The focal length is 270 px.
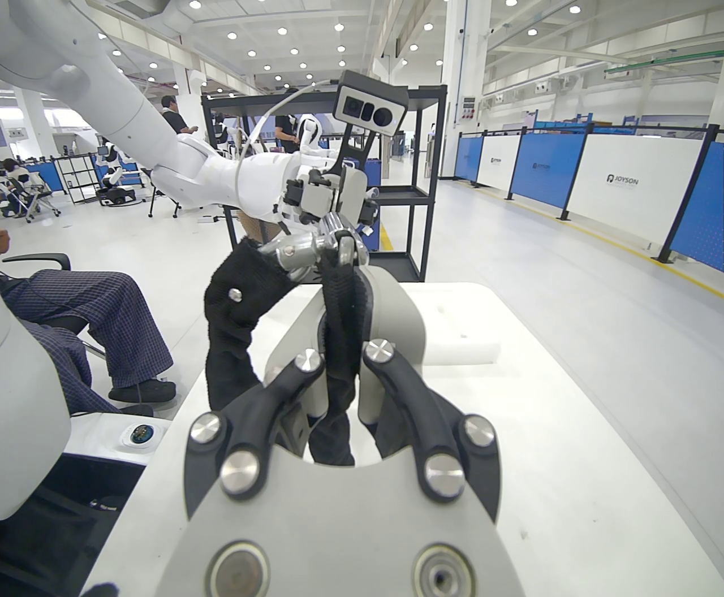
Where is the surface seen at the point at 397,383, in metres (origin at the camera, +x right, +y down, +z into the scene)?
(0.014, 0.027, 0.081)

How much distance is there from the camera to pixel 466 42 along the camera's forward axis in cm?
355.2

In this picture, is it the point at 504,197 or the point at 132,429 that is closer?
the point at 132,429

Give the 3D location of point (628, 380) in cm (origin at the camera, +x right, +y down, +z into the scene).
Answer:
(127.5, 40.2, 113.1)

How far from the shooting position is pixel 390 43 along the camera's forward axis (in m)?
5.247

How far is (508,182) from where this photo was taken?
4077 millimetres

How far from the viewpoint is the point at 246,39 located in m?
5.149

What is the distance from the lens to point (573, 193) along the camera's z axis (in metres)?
3.097

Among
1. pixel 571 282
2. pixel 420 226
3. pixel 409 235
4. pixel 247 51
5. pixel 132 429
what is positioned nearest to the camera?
pixel 132 429

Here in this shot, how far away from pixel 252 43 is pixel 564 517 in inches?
299.16

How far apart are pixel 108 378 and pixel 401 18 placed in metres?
6.962

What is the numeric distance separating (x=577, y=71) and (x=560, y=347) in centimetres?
548.1

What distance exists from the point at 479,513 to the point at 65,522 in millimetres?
829

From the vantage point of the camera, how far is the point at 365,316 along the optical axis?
4.29 inches

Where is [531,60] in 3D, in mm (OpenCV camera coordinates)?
(3388, -4299, 4548)

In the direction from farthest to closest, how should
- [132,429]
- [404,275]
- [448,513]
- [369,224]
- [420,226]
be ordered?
[420,226], [404,275], [132,429], [369,224], [448,513]

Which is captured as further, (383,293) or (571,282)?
(571,282)

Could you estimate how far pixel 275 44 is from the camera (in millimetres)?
5265

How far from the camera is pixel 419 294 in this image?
0.580 metres

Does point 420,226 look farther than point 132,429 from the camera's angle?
Yes

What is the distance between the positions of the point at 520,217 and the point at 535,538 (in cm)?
395.9

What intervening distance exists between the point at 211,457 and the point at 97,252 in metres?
3.333

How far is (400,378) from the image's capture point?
82 mm
